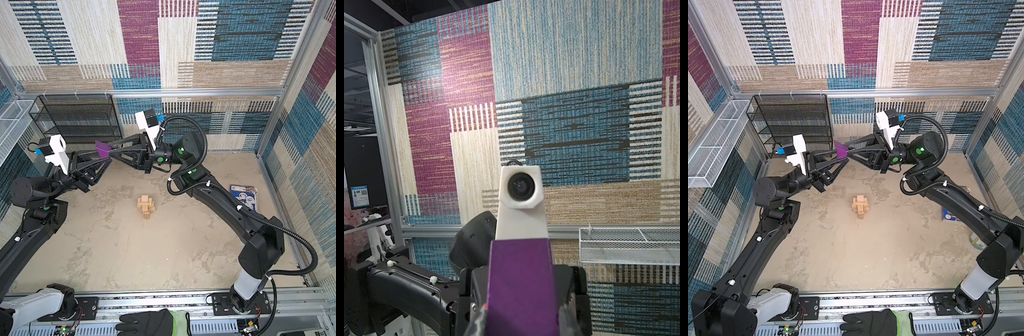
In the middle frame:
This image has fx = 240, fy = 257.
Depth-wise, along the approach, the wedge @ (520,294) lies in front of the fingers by 7 mm.
